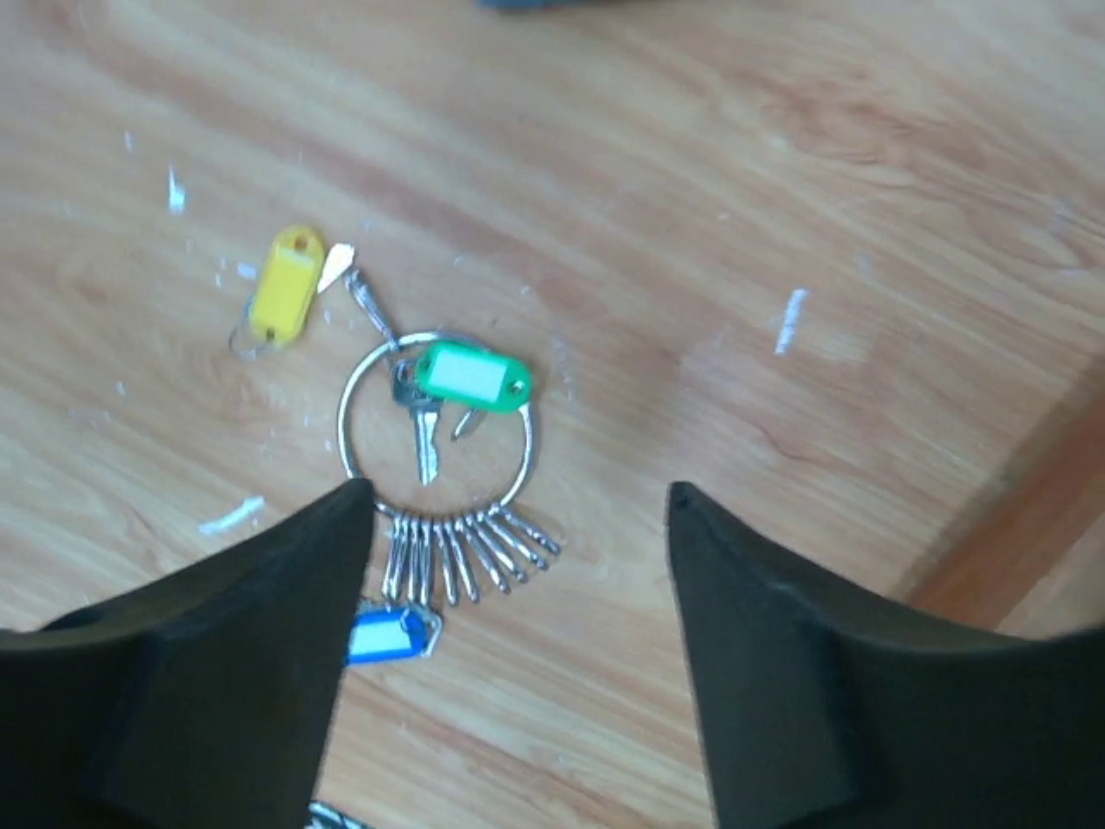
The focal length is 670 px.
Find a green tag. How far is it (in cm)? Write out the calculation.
Pixel: (454, 372)
Edge pixels: (419, 365), (530, 390)
Apparent span = √((530 - 419)² + (390 - 365)²) = 114 px
True span ≈ 4.6 cm
Distance = focal length × true span / apparent span = 670 × 4.6 / 114 = 27.0 cm
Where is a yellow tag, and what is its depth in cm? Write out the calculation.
Pixel: (297, 254)
Edge pixels: (269, 343), (305, 226)
Apparent span = √((305 - 269)² + (343 - 226)²) = 122 px
True span ≈ 5.0 cm
Distance = focal length × true span / apparent span = 670 × 5.0 / 122 = 27.5 cm
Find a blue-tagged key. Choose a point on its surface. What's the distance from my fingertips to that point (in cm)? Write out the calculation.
Where the fingertips would meet: pixel (518, 498), depth ≈ 14.9 cm
Blue-tagged key: pixel (389, 631), depth ≈ 29.2 cm
Ahead = object depth - fingertip depth = 29.2 - 14.9 = 14.3 cm
Right of the fingertips ≈ -6.2 cm
Down from the fingertips ≈ 7.7 cm
Total distance = √(ahead² + right² + down²) = √(14.3² + (-6.2)² + 7.7²) = 17.4 cm
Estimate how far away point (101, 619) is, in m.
0.073
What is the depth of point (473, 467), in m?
0.283
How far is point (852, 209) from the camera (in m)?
0.254
